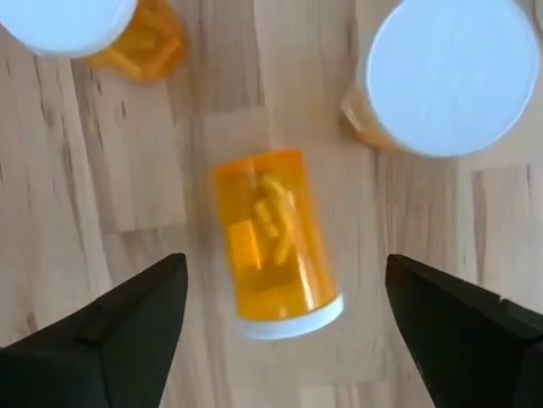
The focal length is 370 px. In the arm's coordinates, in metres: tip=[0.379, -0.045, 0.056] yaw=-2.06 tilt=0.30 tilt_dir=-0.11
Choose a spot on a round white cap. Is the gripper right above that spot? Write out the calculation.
Round white cap: pixel (453, 60)
Where the gripper would land: (292, 251)
Error right in the picture ≈ 0.043 m
Error up in the picture ≈ 0.058 m
Picture right, in the arm's axes = (cos(yaw), sin(yaw)) = (cos(-2.06), sin(-2.06)) = (-0.470, -0.883)
Picture up, in the arm's axes = (-sin(yaw), cos(yaw)) = (0.883, -0.470)
Move = error right * picture right + error up * picture up = 0.043 * (-0.470, -0.883) + 0.058 * (0.883, -0.470) = (0.031, -0.065) m
Goal = tip + move = (0.379, -0.045) + (0.031, -0.065) = (0.410, -0.110) m
Length of the move = sqrt(0.031^2 + (-0.065)^2) = 0.072 m
Lined up (within 0.02 m)? 0.072 >= 0.02, so no
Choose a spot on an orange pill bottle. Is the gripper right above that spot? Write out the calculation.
Orange pill bottle: pixel (290, 300)
Where the gripper would land: (292, 251)
Error right in the picture ≈ -0.001 m
Error up in the picture ≈ -0.017 m
Picture right, in the arm's axes = (cos(yaw), sin(yaw)) = (cos(-2.06), sin(-2.06)) = (-0.470, -0.883)
Picture up, in the arm's axes = (-sin(yaw), cos(yaw)) = (0.883, -0.470)
Move = error right * picture right + error up * picture up = -0.001 * (-0.470, -0.883) + (-0.017) * (0.883, -0.470) = (-0.015, 0.009) m
Goal = tip + move = (0.379, -0.045) + (-0.015, 0.009) = (0.364, -0.036) m
Length of the move = sqrt((-0.015)^2 + 0.009^2) = 0.017 m
Lined up (within 0.02 m)? 0.017 < 0.02, so yes
